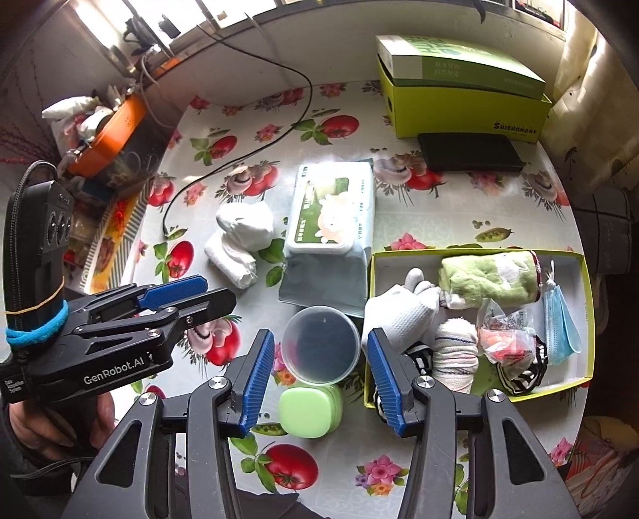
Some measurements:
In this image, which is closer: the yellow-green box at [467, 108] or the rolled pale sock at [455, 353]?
the rolled pale sock
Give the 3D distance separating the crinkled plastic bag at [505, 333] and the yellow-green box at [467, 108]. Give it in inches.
12.0 in
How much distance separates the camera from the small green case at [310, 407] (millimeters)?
187 mm
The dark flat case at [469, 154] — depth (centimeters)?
27.7 cm
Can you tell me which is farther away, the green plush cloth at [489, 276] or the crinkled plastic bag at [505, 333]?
the green plush cloth
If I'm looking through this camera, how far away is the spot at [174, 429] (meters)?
0.062 m
